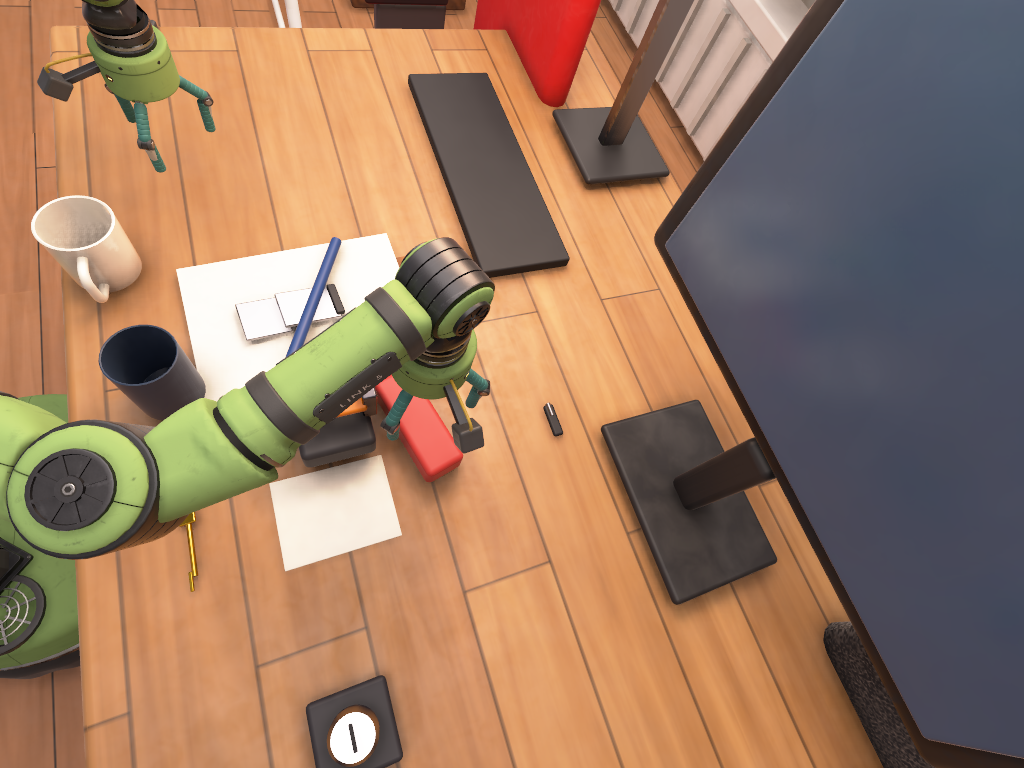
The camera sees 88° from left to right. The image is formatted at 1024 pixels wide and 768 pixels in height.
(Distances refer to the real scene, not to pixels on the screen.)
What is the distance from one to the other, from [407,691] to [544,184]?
0.836 metres

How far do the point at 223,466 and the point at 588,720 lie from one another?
1.723 feet

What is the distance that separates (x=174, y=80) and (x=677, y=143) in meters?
2.139

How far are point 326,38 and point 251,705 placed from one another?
1108mm

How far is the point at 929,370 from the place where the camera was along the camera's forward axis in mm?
398

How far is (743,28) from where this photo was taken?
6.321ft

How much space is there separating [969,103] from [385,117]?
0.873 m

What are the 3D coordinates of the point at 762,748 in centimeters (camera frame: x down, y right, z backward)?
(45.6, 31.3, -66.3)

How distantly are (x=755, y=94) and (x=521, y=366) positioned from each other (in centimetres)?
45.4

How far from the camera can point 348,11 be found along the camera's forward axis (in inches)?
87.24

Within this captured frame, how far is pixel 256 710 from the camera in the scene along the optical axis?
56.6cm

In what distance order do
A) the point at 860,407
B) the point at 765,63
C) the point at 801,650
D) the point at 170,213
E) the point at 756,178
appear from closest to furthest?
the point at 860,407 < the point at 756,178 < the point at 801,650 < the point at 170,213 < the point at 765,63

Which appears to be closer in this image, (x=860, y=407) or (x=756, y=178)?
(x=860, y=407)

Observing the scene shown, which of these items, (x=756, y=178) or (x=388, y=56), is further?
(x=388, y=56)

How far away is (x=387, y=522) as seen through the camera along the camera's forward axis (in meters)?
0.673

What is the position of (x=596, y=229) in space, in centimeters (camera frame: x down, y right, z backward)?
(-28.2, 15.4, -96.9)

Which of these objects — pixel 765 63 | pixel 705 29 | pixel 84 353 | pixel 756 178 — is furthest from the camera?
pixel 705 29

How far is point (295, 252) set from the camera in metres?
0.793

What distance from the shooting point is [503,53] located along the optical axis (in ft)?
3.675

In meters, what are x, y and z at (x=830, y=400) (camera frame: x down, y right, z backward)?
(0.015, 0.289, -0.481)

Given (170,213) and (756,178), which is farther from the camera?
(170,213)

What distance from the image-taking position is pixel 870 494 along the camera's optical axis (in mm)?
464

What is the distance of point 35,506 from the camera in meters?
0.330
